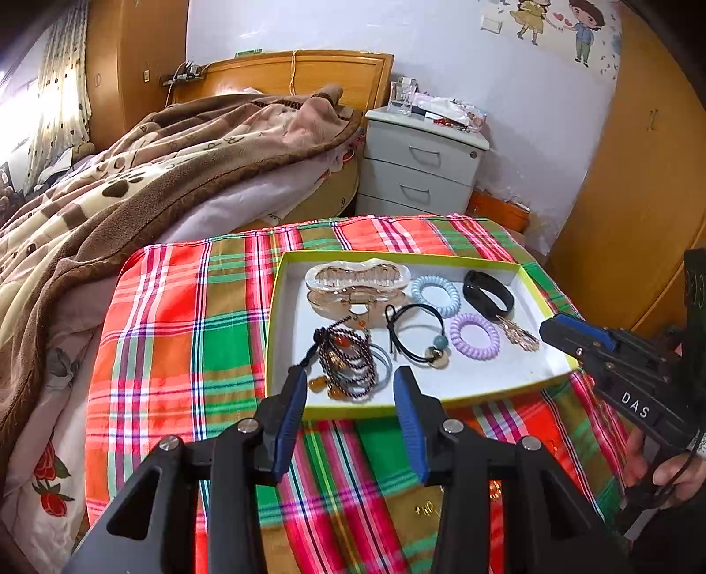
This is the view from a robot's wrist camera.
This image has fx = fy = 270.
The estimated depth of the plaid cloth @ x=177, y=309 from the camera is 8.8 in.
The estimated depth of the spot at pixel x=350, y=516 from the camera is 5.3 in.
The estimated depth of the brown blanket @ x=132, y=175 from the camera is 19.9 in.
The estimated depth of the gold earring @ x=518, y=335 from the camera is 9.6 in.
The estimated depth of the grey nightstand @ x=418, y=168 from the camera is 31.1 in.
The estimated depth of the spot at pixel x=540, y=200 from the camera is 41.0 in.
